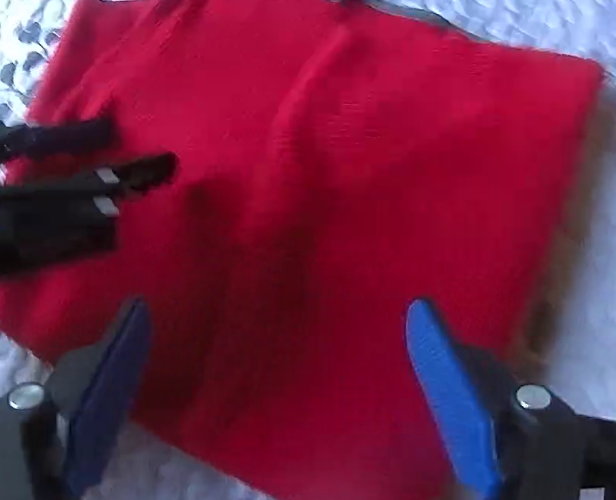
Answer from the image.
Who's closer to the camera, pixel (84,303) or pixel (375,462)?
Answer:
pixel (375,462)
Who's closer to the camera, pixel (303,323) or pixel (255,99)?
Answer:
pixel (303,323)
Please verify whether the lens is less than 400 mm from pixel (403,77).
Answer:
yes
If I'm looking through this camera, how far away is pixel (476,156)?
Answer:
229 mm
